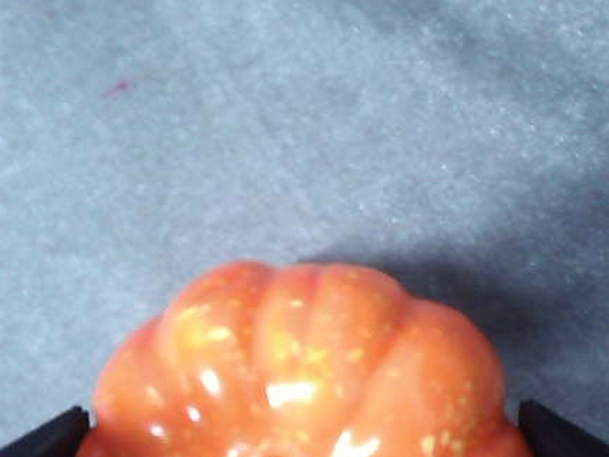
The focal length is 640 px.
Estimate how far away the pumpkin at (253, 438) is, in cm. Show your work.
Actual size ≈ 7.1 cm
Endpoints: (84, 438), (521, 438)
Size in pixels = 521 − 84 = 437 px
Distance = focal length × actual size / size in pixels = 640 × 7.1 / 437 = 10.4 cm
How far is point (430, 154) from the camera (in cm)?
14.9
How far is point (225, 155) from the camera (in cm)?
15.3
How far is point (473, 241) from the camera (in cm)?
14.7
